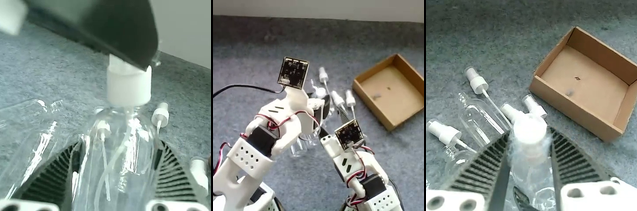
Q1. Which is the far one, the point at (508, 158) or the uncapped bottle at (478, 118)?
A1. uncapped bottle at (478, 118)

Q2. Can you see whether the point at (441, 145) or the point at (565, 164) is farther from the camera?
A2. point at (441, 145)

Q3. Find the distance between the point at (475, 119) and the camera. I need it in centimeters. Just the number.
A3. 27.5

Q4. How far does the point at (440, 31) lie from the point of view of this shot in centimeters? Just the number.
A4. 32.4

